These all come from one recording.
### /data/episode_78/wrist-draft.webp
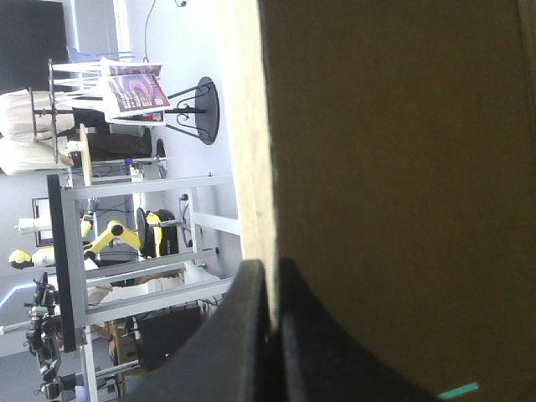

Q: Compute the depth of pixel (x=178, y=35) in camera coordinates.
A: Roughly 2.53m.
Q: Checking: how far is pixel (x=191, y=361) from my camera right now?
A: Estimated at 0.07m.
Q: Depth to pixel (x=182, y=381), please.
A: That's 0.06m.
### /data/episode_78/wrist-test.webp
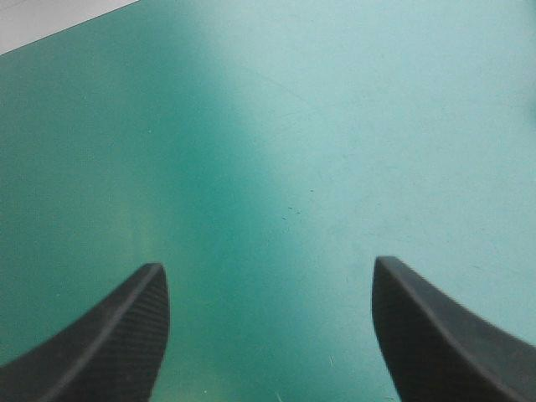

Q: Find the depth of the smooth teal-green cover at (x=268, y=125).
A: It's about 0.48m away.
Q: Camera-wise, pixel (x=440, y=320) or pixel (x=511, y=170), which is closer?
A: Pixel (x=440, y=320) is nearer the lens.
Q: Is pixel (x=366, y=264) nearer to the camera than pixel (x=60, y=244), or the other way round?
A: Pixel (x=366, y=264) is nearer the lens.
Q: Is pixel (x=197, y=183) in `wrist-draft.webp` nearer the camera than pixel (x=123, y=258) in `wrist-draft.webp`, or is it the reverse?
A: pixel (x=197, y=183) in `wrist-draft.webp`
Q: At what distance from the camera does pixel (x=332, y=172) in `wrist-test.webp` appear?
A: Depth: 0.44m.
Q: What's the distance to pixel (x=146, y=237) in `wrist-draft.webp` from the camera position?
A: Somewhere near 3.12m.
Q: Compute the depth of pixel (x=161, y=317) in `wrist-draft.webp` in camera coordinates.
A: About 2.42m.
